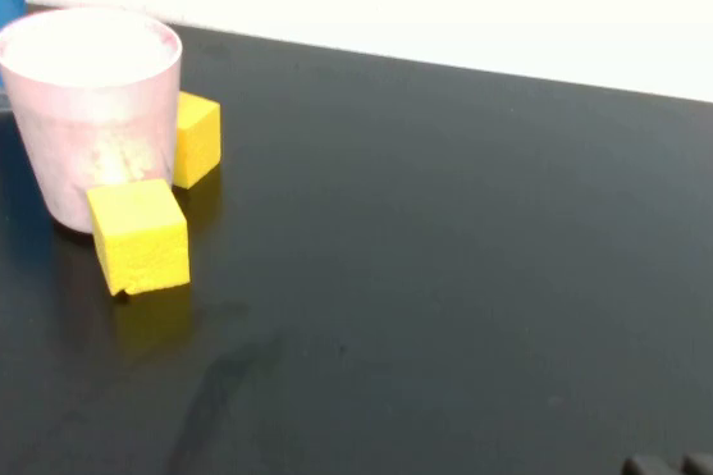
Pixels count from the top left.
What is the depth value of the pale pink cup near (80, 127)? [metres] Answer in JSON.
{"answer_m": 0.331}

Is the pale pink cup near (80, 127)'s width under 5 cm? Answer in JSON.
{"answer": false}

